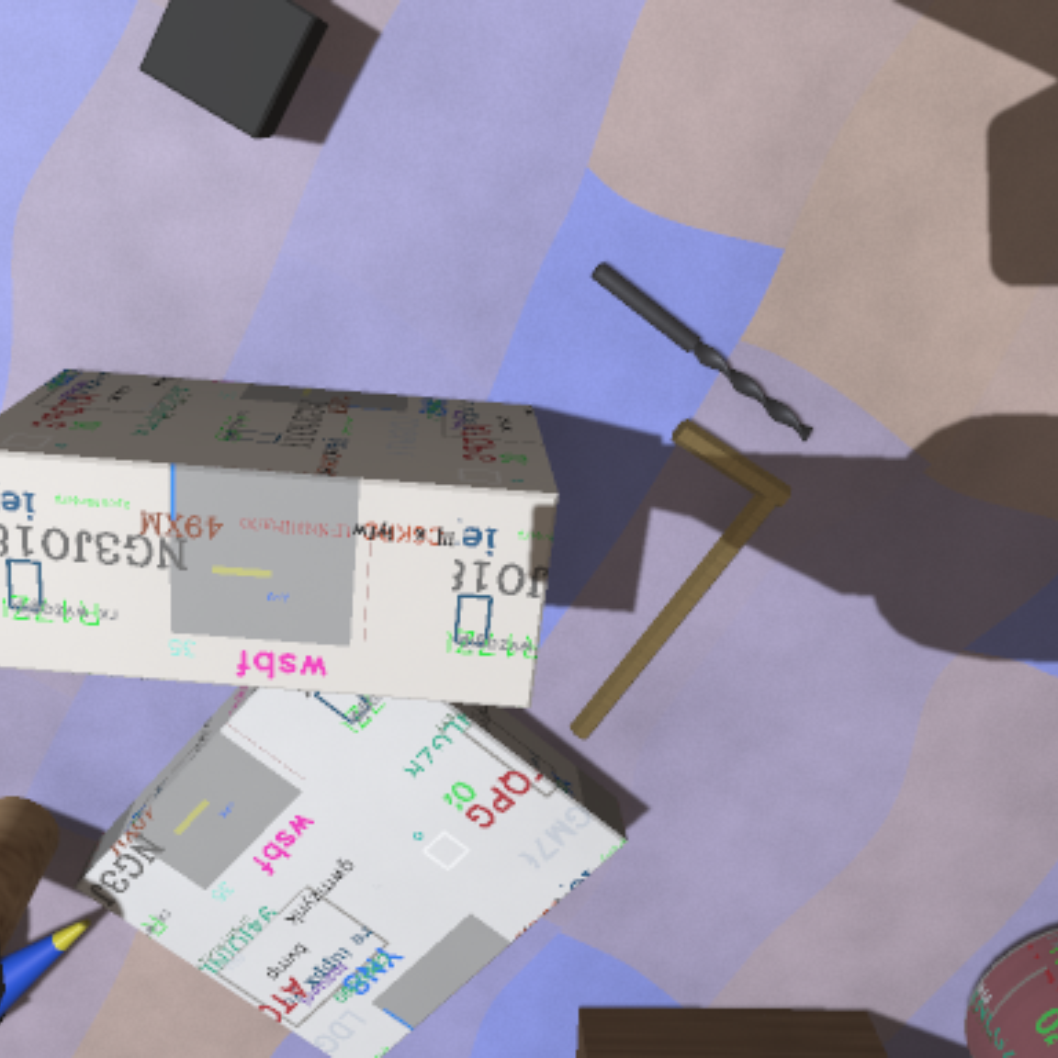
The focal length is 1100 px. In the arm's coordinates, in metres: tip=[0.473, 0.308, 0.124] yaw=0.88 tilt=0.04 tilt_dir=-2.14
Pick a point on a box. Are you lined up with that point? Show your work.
Box: pixel (260, 538)
Going straight down, the gripper lands at: (505, 387)
Error right in the image: about -0.049 m
Error up in the image: about -0.015 m
Image right, in the arm's axes = (cos(yaw), sin(yaw)) = (cos(0.88), sin(0.88)) = (0.637, 0.771)
Image up, in the arm's axes = (-sin(yaw), cos(yaw)) = (-0.771, 0.637)
Move = error right * image right + error up * image up = -0.049 * (0.637, 0.771) + (-0.015) * (-0.771, 0.637) = (-0.020, -0.047) m
New position = tip + move = (0.473, 0.308) + (-0.020, -0.047) = (0.453, 0.261) m
Length of the move = sqrt((-0.020)^2 + (-0.047)^2) = 0.051 m
Lined up (within 0.02 m)? 0.051 >= 0.02, so no
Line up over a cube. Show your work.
Cube: pixel (235, 56)
Going straight down, the gripper lands at: (505, 387)
Error right in the image: about -0.057 m
Error up in the image: about 0.069 m
Image right, in the arm's axes = (cos(yaw), sin(yaw)) = (cos(0.88), sin(0.88)) = (0.637, 0.771)
Image up, in the arm's axes = (-sin(yaw), cos(yaw)) = (-0.771, 0.637)
Move = error right * image right + error up * image up = -0.057 * (0.637, 0.771) + 0.069 * (-0.771, 0.637) = (-0.090, 0.000) m
New position = tip + move = (0.473, 0.308) + (-0.090, 0.000) = (0.383, 0.308) m
Length of the move = sqrt((-0.090)^2 + 0.000^2) = 0.090 m
Lined up to begin with (within 0.02 m)? 0.090 >= 0.02, so no
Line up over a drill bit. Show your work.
Drill bit: pixel (692, 345)
Going straight down, the gripper lands at: (505, 387)
Error right in the image: about 0.042 m
Error up in the image: about 0.012 m
Image right, in the arm's axes = (cos(yaw), sin(yaw)) = (cos(0.88), sin(0.88)) = (0.637, 0.771)
Image up, in the arm's axes = (-sin(yaw), cos(yaw)) = (-0.771, 0.637)
Move = error right * image right + error up * image up = 0.042 * (0.637, 0.771) + 0.012 * (-0.771, 0.637) = (0.018, 0.040) m
New position = tip + move = (0.473, 0.308) + (0.018, 0.040) = (0.491, 0.348) m
Length of the move = sqrt(0.018^2 + 0.040^2) = 0.044 m
Lined up to begin with (within 0.02 m)? 0.044 >= 0.02, so no
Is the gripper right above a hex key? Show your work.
Hex key: pixel (701, 574)
Going straight down, the gripper lands at: (505, 387)
Error right in the image: about 0.050 m
Error up in the image: about -0.045 m
Image right, in the arm's axes = (cos(yaw), sin(yaw)) = (cos(0.88), sin(0.88)) = (0.637, 0.771)
Image up, in the arm's axes = (-sin(yaw), cos(yaw)) = (-0.771, 0.637)
Move = error right * image right + error up * image up = 0.050 * (0.637, 0.771) + (-0.045) * (-0.771, 0.637) = (0.067, 0.010) m
New position = tip + move = (0.473, 0.308) + (0.067, 0.010) = (0.540, 0.318) m
Length of the move = sqrt(0.067^2 + 0.010^2) = 0.068 m
Lined up (within 0.02 m)? 0.068 >= 0.02, so no
